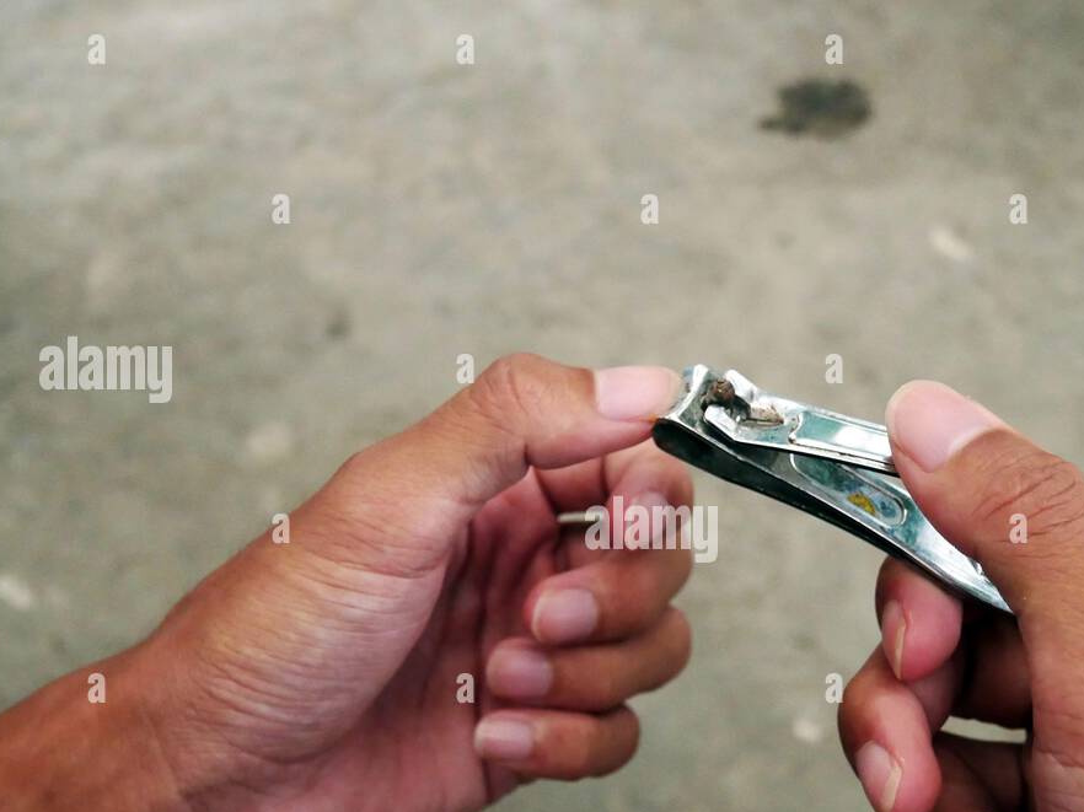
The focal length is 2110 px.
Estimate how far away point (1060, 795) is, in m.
0.346
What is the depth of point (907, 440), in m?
0.354
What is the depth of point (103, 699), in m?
0.397
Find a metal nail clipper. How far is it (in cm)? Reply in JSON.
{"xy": [811, 469], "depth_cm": 37.5}
